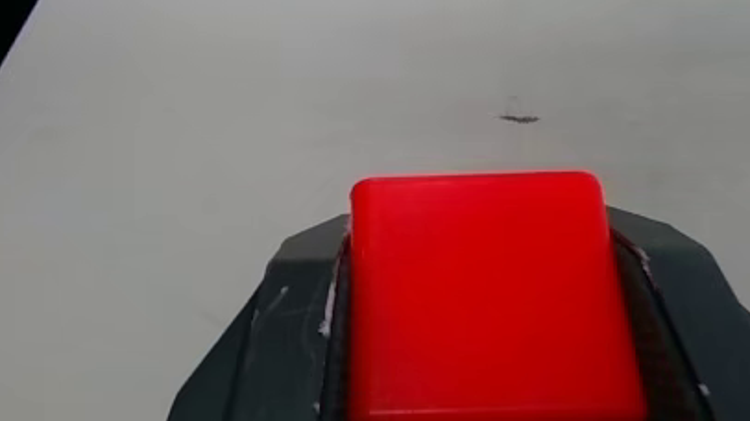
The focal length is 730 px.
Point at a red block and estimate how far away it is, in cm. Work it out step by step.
Pixel: (495, 386)
Endpoints: (352, 342), (629, 333)
Apparent span = √((629 − 352)² + (342 − 333)²) = 277 px
Real span ≈ 2.8 cm
Depth = focal length × real span / apparent span = 730 × 2.8 / 277 = 7.4 cm
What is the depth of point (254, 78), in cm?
12.9
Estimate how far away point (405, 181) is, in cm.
8.7
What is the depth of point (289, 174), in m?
0.12
